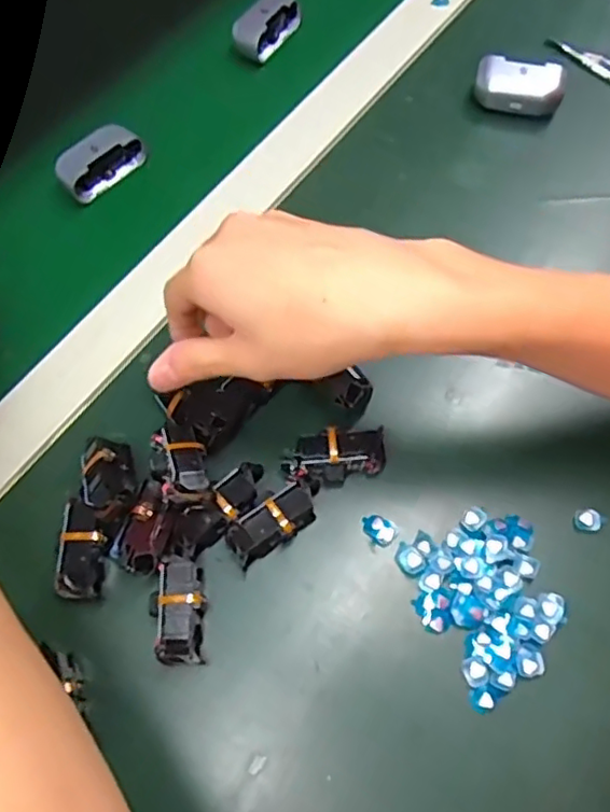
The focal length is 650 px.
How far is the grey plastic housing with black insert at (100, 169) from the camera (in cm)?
43.9
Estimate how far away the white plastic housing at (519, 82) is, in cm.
45.1
